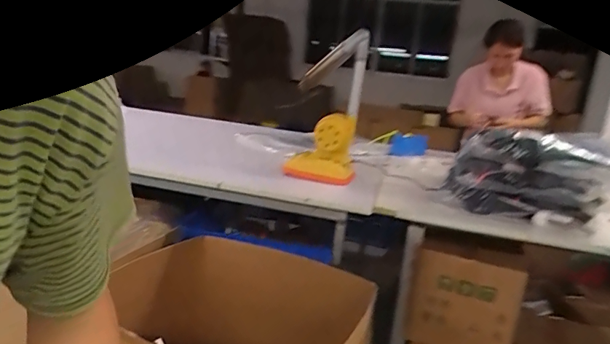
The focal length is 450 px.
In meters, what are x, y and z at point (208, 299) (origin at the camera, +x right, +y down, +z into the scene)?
(-0.294, 0.389, 1.382)

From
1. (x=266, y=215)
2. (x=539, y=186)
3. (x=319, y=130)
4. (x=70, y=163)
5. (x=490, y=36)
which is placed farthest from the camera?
(x=266, y=215)

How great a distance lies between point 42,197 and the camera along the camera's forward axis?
27.3 centimetres

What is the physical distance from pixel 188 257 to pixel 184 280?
7.3 cm

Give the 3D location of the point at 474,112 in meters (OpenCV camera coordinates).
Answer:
(0.856, -0.300, 2.291)

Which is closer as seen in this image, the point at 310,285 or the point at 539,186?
the point at 539,186

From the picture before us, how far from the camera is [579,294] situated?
2.105 m

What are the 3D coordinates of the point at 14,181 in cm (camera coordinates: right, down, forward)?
(-15.6, 0.5, 24.4)

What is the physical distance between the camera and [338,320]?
1.265 m

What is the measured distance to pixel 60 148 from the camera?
10.09 inches

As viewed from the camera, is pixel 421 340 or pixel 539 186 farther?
pixel 421 340

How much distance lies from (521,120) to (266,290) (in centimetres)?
171.7

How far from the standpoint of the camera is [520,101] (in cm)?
232.8

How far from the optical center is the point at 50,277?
32.4 centimetres

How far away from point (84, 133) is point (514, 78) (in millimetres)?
2121

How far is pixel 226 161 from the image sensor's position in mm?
2212

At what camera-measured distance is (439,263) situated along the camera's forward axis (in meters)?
1.438

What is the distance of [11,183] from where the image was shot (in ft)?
0.796

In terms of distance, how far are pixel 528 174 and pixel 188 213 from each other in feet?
4.022

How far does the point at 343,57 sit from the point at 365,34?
9.8 cm

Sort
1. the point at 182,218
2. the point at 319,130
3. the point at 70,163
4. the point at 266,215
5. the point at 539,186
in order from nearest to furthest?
the point at 70,163, the point at 539,186, the point at 319,130, the point at 182,218, the point at 266,215

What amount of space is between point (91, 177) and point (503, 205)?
1.232 meters

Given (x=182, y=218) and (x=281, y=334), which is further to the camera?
(x=182, y=218)
